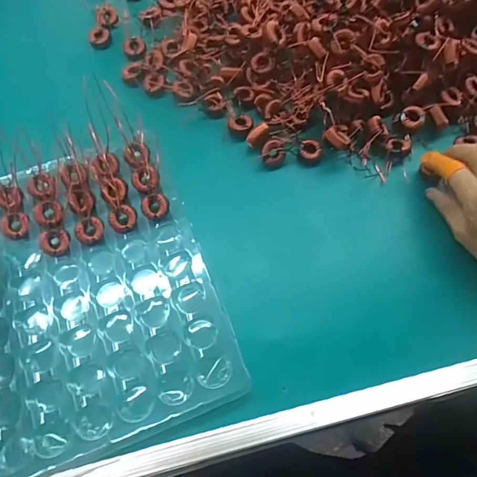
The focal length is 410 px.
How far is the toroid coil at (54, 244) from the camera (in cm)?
39.9
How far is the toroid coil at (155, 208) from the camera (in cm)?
41.2
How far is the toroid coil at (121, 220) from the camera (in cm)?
40.9
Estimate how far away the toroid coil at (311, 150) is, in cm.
44.3
